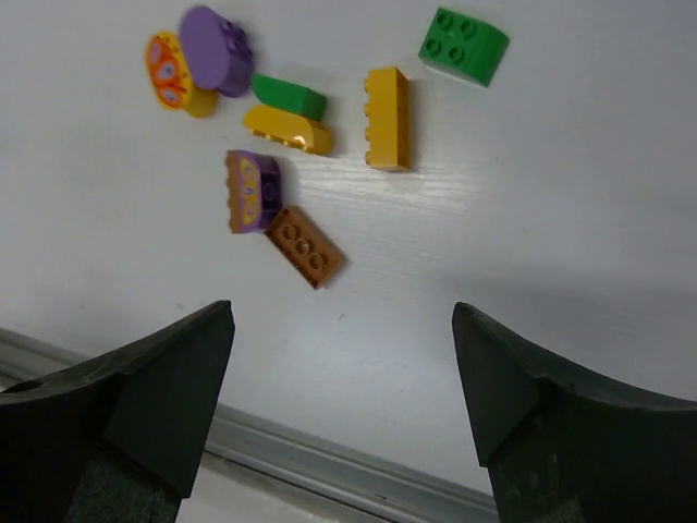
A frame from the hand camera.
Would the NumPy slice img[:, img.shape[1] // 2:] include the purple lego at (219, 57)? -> no
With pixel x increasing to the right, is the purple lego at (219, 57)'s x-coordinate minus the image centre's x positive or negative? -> negative
